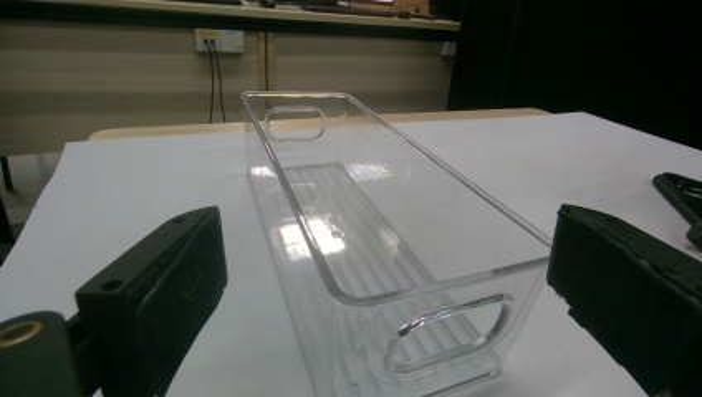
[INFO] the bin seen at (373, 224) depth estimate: 28.7 cm
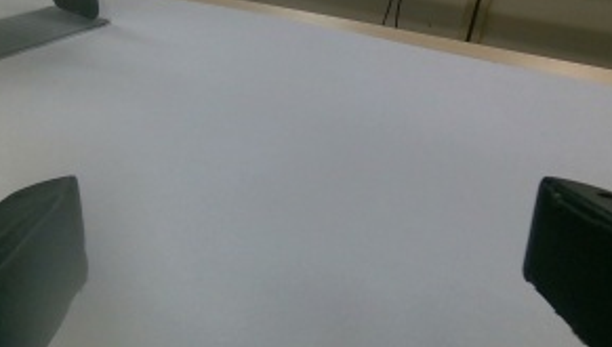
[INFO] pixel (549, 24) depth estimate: 138.9 cm
